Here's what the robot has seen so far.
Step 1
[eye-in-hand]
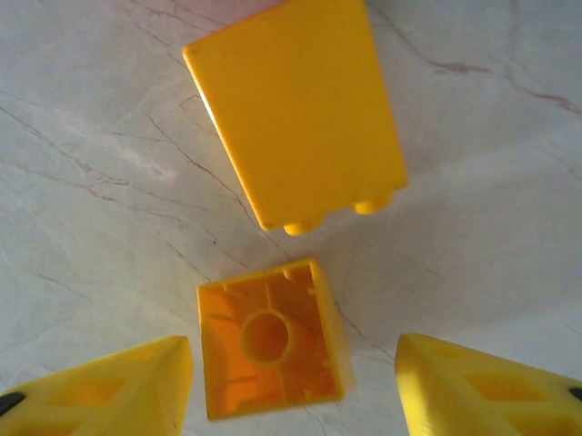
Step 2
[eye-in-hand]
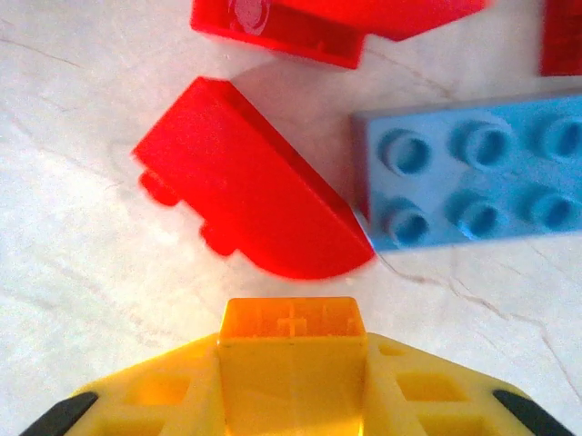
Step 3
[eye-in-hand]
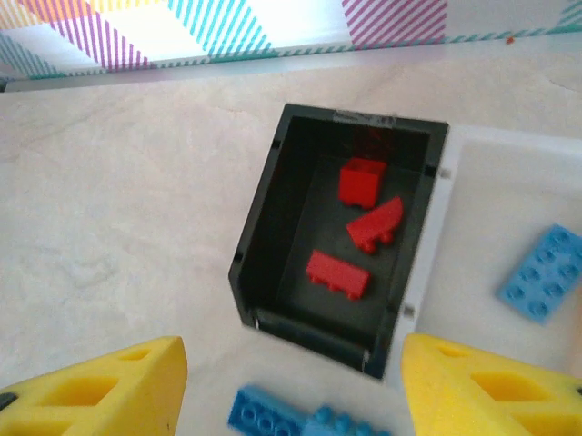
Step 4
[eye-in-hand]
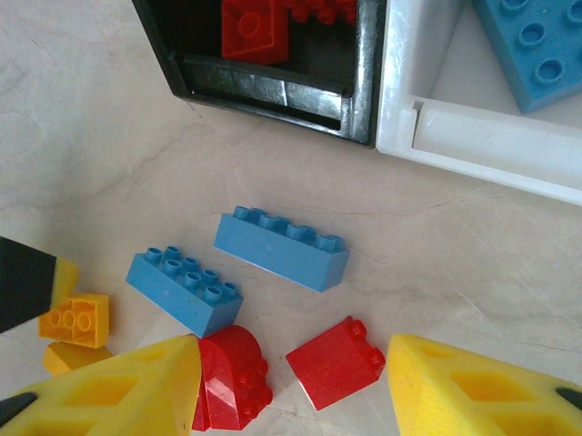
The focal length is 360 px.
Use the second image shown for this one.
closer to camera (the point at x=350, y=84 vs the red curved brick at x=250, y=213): the red curved brick at x=250, y=213
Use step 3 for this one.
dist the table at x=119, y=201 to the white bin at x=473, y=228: 0.374 m
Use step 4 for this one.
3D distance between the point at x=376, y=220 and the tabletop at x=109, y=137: 0.207 m
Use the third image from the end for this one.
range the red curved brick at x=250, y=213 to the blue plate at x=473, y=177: 0.049 m
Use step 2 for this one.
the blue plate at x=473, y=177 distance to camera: 0.077 m
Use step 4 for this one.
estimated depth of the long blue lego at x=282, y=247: 0.172 m
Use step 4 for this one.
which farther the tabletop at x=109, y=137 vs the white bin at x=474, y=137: the tabletop
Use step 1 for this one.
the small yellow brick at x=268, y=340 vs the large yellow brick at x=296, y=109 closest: the large yellow brick
